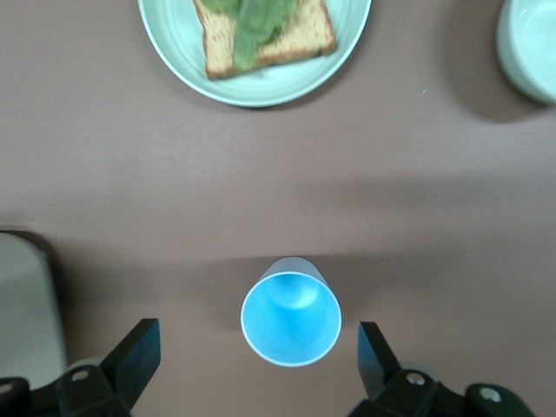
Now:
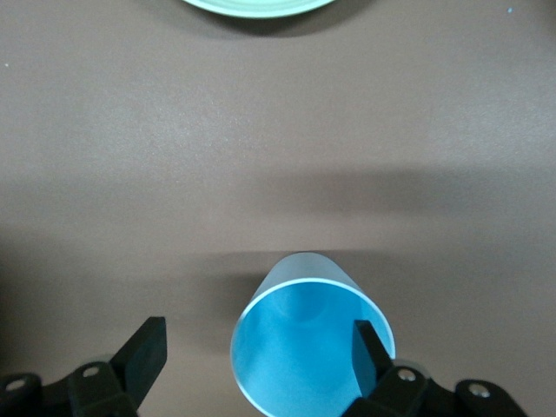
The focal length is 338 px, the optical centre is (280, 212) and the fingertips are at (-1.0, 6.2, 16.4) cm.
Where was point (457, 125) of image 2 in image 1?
[395, 164]
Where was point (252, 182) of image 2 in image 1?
[253, 208]
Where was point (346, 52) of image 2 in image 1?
[316, 122]
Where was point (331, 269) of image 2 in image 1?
[307, 267]
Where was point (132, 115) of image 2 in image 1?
[171, 164]
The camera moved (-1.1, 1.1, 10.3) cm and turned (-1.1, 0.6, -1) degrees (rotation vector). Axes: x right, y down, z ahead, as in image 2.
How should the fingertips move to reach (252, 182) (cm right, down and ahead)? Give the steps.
Match in image 1: (253, 208)
Lens distortion: small, but there's too little parallax to triangulate reliably
Estimated depth ~ 22.8 cm
Right of the camera = (x - centre x) * depth / focal length = (252 - 280) * 22.8 / 338 = -1.9 cm
Down from the camera = (y - centre y) * depth / focal length = (182 - 212) * 22.8 / 338 = -2.0 cm
Offset = (right, down, depth) - fingertips = (-1.9, -2.0, 22.8) - (-1.0, 6.2, 16.4) = (-0.9, -8.2, 6.4) cm
Between the fingers? no
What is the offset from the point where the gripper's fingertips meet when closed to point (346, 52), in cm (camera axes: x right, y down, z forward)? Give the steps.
Match in image 1: (316, 122)
Lens distortion: small
Corrected for the turn = (316, 122) rotated by (1.1, -0.6, 1) degrees = (314, 116)
Parallax in y = 116 - 52 = 64 px
Pixels from centre = 116 - 212 = -96 px
Depth = (focal length * move down - pixels from centre * move ahead) / parallax = (338 * 1.1 - (-96) * 10.3) / 64 = (371.8 - (-988.8)) / 64 = 1360.6 / 64 = 21.3 cm
Right of the camera = (x - centre x) * depth / focal length = (346 - 280) * 21.3 / 338 = 4.2 cm
Down from the camera = (y - centre y) * depth / focal length = (52 - 212) * 21.3 / 338 = -10.1 cm
Offset = (right, down, depth) - fingertips = (4.2, -10.1, 21.3) - (-1.0, 6.2, 16.4) = (5.2, -16.3, 4.9) cm
Between the fingers? no
